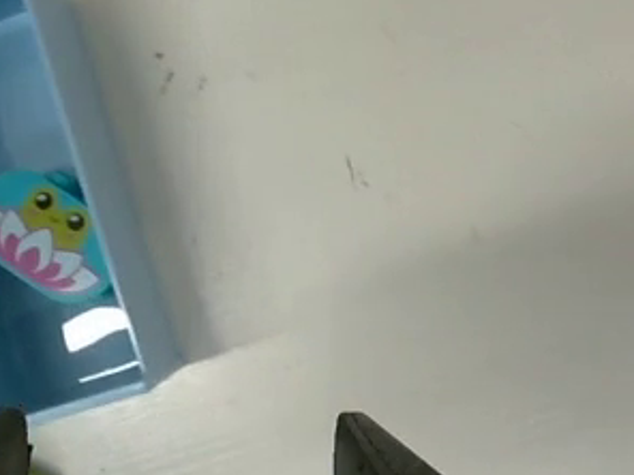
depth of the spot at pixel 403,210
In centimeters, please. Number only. 34.8
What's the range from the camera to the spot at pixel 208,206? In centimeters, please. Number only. 35.0
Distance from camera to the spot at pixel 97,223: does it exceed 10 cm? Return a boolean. true
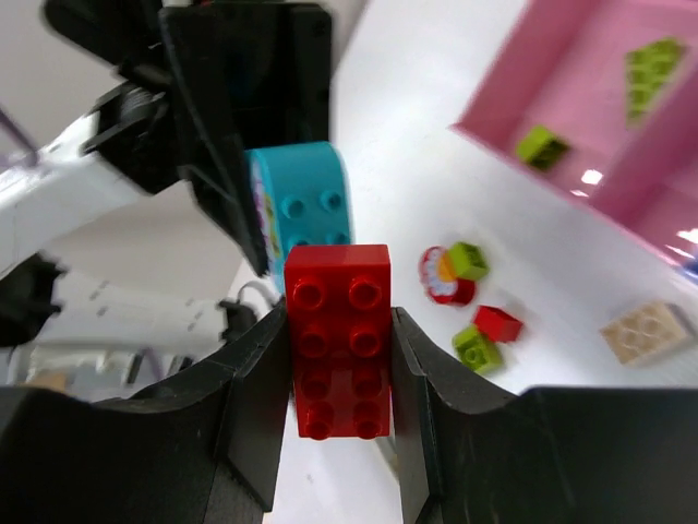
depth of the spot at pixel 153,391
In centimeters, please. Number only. 7.4
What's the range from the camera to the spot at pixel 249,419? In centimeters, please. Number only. 8.6
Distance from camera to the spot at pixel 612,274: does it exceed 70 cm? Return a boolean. false
